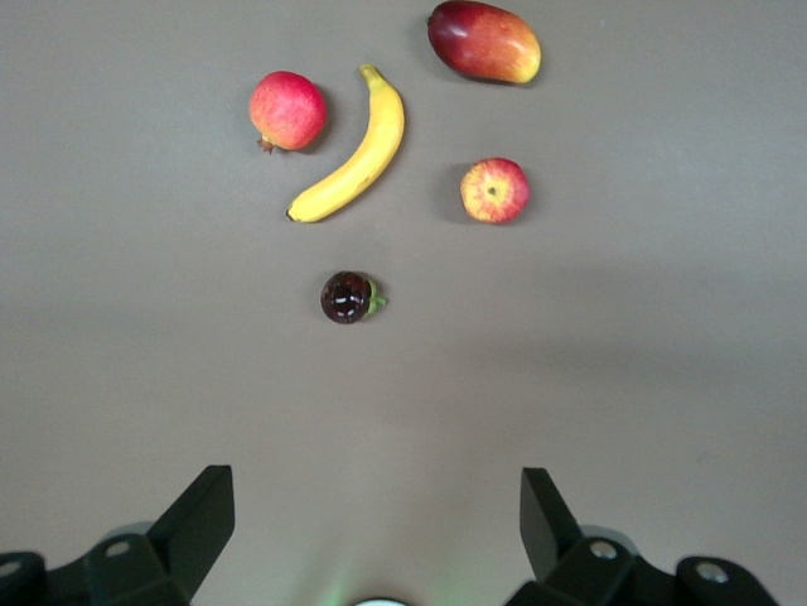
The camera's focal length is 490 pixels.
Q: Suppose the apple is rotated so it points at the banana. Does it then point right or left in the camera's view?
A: left
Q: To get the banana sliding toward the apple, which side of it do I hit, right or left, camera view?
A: left
